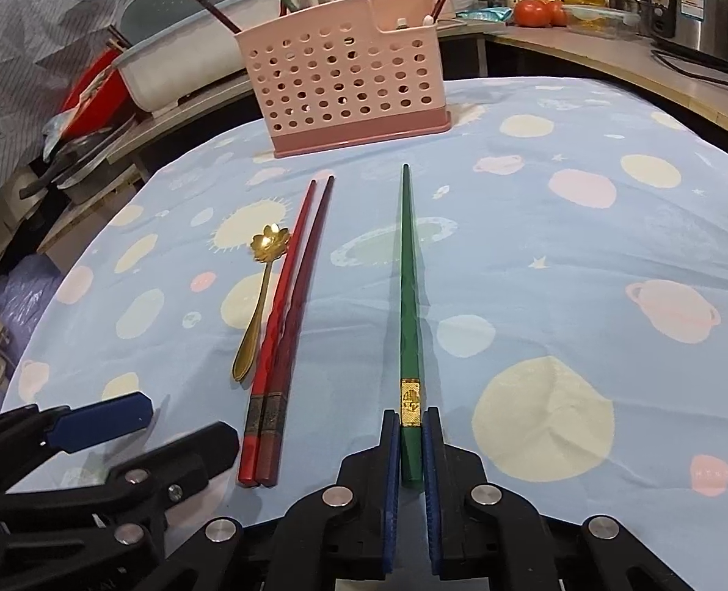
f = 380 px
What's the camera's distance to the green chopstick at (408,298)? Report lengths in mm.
170 millimeters
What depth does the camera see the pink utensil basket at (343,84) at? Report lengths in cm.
30.9 centimeters
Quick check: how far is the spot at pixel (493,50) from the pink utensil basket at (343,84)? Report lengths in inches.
21.7 inches
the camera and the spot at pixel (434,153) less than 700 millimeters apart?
yes
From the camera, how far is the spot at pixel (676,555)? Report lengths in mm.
67 millimeters
